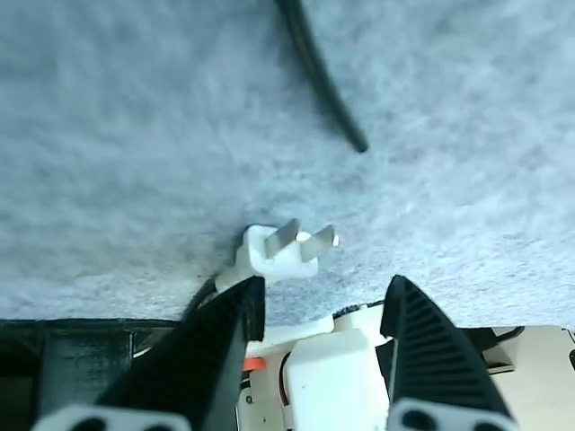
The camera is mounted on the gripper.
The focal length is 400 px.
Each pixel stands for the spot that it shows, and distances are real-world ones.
(1) Pixel (523, 308) and pixel (65, 339): distance? Answer in a sentence.
Solution: It's about 31.5 centimetres.
(2) Which is the more faraway one, pixel (65, 339) or pixel (174, 108)? Tell me briefly.
Solution: Pixel (65, 339), by depth.
(3) From the camera, how far is pixel (153, 273)? Answer in a sentence.
Solution: That's 12.8 centimetres.
(4) Could you estimate how far pixel (279, 155) is from the camera? Tell me briefly.
Solution: 8.3 centimetres, roughly.
